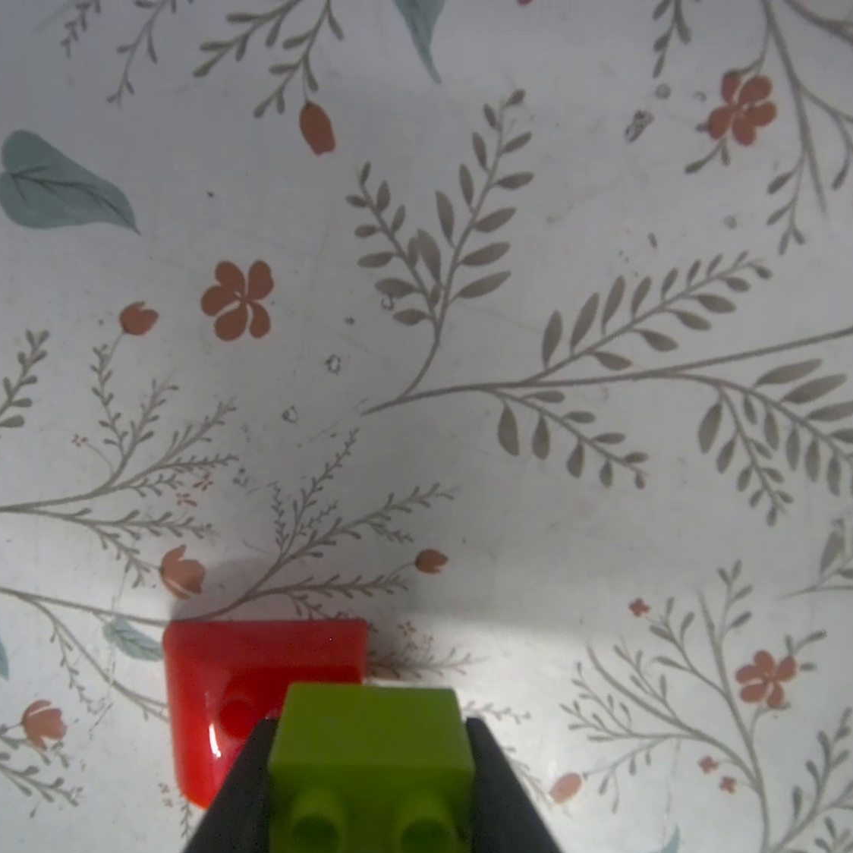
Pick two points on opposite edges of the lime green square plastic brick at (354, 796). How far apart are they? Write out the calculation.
Real size: about 2.9 cm
Edge pixels: (271, 796), (470, 796)
Size in the image = 470 - 271 = 199 px
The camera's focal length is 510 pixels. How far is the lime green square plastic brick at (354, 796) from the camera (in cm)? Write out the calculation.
Distance = focal length * real size / size in the image = 510 * 2.9 / 199 = 7.4 cm
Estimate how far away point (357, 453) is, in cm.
11.6
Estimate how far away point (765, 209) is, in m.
0.104
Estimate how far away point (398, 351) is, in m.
0.112
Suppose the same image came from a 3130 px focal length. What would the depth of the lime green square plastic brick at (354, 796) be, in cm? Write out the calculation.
Distance = focal length * real size / size in the image = 3130 * 2.9 / 199 = 45.6 cm
